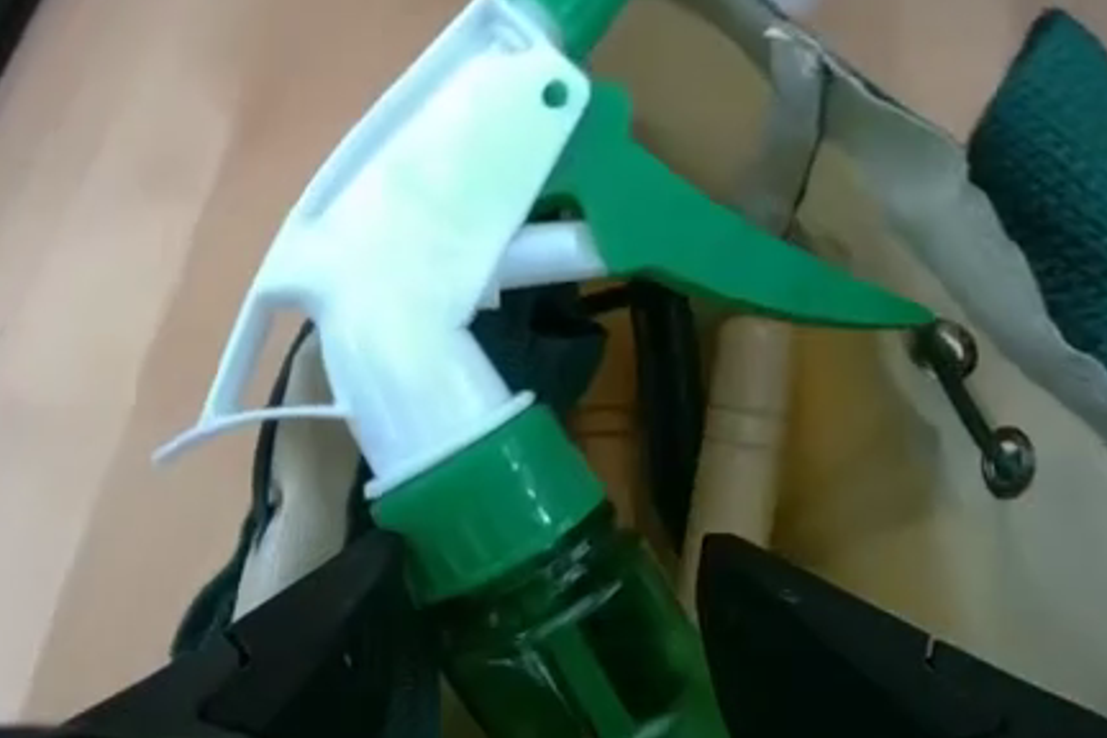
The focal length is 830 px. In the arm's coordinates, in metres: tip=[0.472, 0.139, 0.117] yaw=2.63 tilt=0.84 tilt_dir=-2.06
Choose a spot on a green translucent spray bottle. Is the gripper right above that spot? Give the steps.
Green translucent spray bottle: at (490, 288)
Going straight down, the gripper lands at: (548, 568)
Offset right in the image ≈ -0.007 m
Offset up in the image ≈ 0.039 m
Image right, in the arm's axes = (cos(yaw), sin(yaw)) = (cos(2.63), sin(2.63)) = (-0.872, 0.490)
Image up, in the arm's axes = (-sin(yaw), cos(yaw)) = (-0.490, -0.872)
Move = offset right × image right + offset up × image up = -0.007 × (-0.872, 0.490) + 0.039 × (-0.490, -0.872) = (-0.013, -0.037) m
Goal = tip + move = (0.472, 0.139) + (-0.013, -0.037) = (0.459, 0.102) m
Length of the move = √((-0.013)² + (-0.037)²) = 0.039 m
Lined up (within 0.02 m)? 0.039 ≥ 0.02, so no
